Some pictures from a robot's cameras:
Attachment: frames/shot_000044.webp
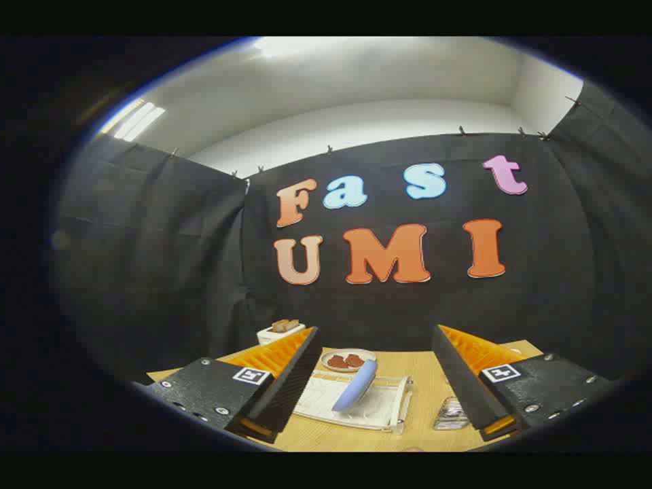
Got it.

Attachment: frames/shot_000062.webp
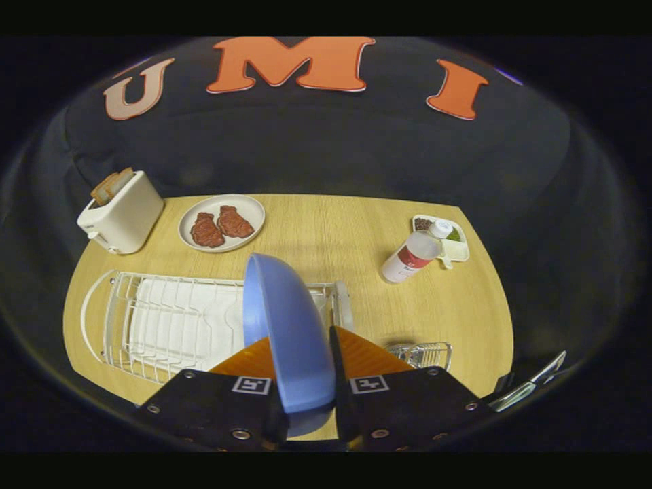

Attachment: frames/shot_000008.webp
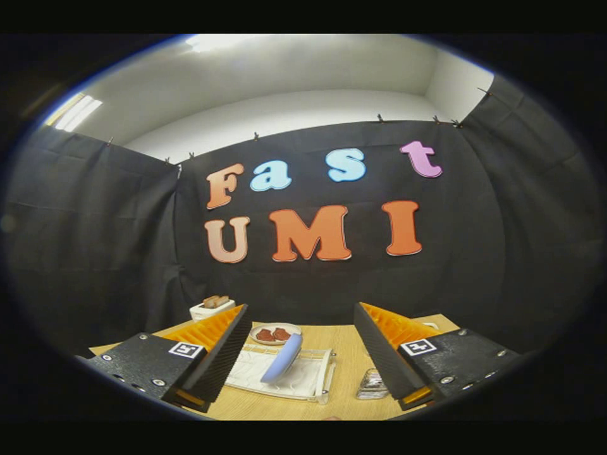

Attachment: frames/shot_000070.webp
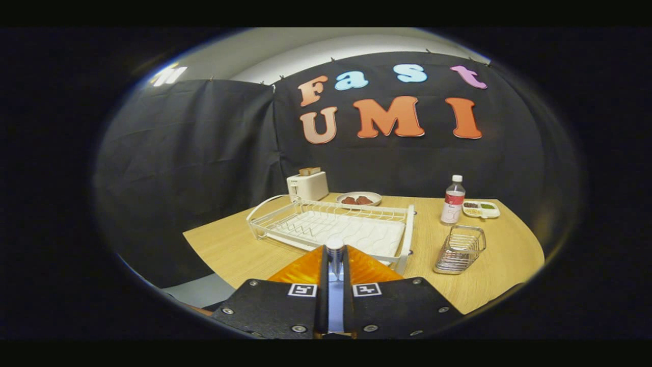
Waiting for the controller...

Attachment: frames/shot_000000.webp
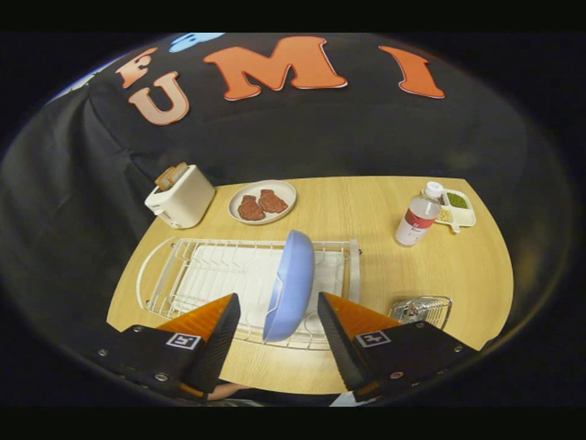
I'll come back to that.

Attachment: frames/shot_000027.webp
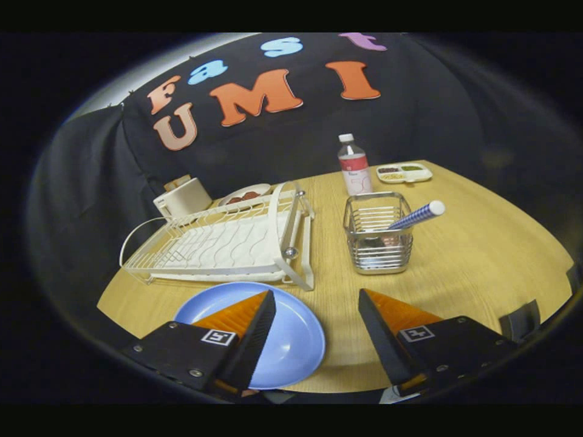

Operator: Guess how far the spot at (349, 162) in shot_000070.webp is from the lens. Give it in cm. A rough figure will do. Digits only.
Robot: 90
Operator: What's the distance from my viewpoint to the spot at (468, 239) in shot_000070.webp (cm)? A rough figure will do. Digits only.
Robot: 24
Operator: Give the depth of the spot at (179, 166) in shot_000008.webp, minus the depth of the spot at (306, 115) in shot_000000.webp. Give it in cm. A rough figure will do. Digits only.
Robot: 74
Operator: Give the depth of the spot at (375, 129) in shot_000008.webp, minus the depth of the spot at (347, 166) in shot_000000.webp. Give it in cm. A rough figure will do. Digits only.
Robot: 28
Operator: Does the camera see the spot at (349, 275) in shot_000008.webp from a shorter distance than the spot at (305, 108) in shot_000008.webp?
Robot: yes
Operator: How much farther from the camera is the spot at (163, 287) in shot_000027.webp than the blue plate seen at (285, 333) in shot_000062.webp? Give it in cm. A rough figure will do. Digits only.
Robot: 23
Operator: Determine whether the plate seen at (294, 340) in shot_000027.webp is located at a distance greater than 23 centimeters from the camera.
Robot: no
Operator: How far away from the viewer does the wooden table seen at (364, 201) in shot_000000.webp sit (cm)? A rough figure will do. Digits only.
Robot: 48
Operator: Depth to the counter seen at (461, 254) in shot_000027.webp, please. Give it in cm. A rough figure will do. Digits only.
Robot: 19
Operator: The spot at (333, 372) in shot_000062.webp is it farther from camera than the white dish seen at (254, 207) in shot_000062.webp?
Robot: no
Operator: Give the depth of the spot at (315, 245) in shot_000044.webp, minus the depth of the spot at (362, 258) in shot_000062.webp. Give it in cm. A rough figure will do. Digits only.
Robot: 57
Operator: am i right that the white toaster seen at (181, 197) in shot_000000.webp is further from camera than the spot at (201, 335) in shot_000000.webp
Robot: yes
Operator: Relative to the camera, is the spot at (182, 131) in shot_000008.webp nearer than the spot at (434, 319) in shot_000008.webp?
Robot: no
